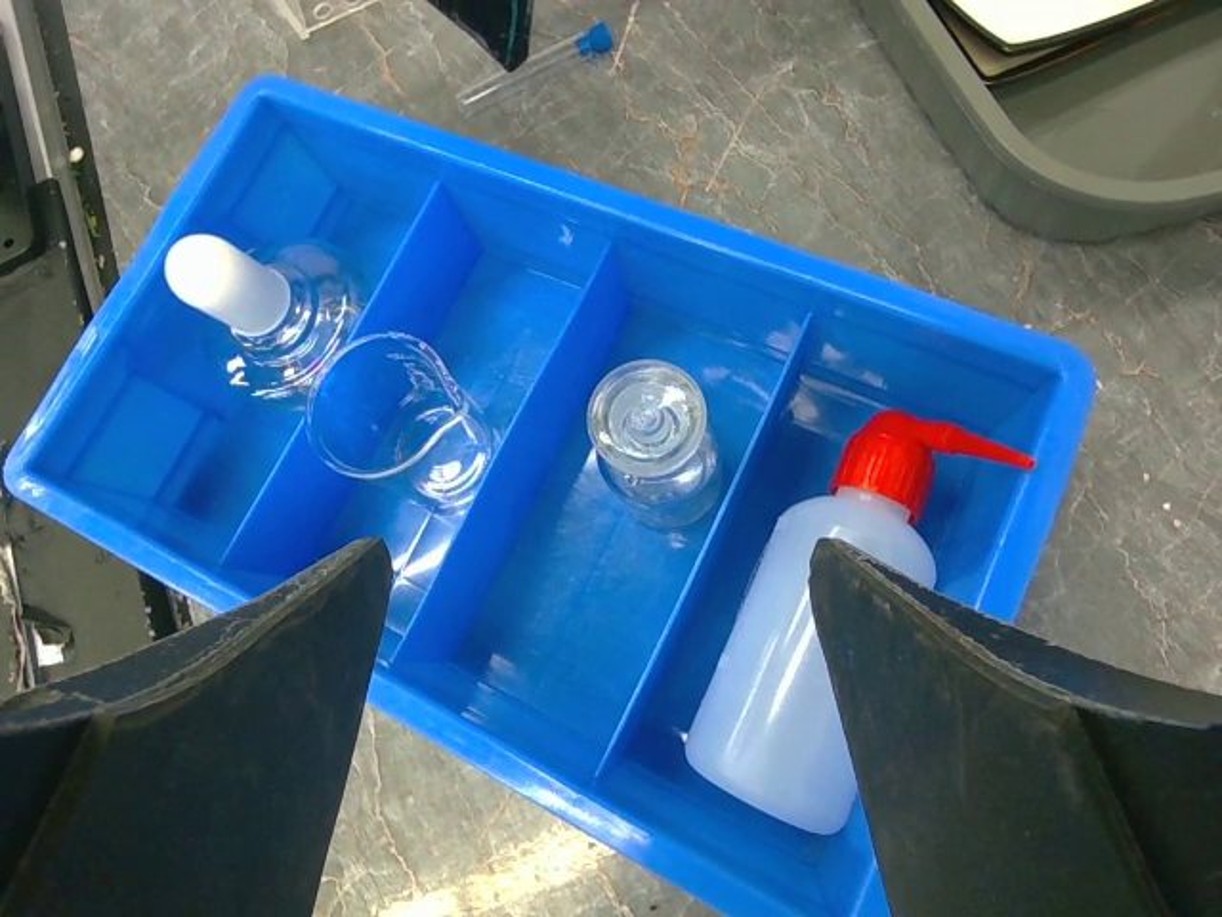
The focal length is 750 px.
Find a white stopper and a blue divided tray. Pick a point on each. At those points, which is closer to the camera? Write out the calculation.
White stopper: pixel (214, 276), depth ~ 26.8 cm
Blue divided tray: pixel (554, 654), depth ~ 31.2 cm
Comparison: 26.8 < 31.2
Answer: white stopper
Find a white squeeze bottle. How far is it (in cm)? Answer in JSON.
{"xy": [766, 736], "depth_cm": 24.2}
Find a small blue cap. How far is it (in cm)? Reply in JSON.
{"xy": [596, 42], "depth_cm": 38.6}
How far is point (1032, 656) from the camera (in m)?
0.087
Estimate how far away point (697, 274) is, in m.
0.283
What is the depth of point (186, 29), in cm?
44.7
